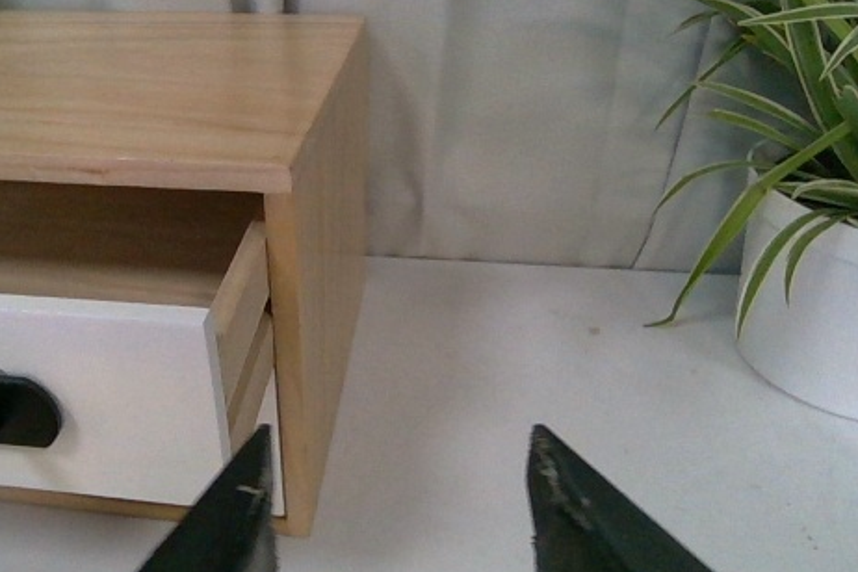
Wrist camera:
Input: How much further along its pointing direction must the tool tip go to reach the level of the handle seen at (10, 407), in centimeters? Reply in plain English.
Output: The forward offset of the handle seen at (10, 407) from the gripper's fingertips along the tool axis is 10.3 cm.
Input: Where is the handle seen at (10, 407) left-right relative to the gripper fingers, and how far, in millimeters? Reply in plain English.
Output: The left/right displacement of the handle seen at (10, 407) relative to the tool tip is 107 mm to the left.
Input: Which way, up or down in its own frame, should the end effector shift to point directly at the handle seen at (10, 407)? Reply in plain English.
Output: For pointing at the handle seen at (10, 407), the required vertical shift in the tool frame is down.
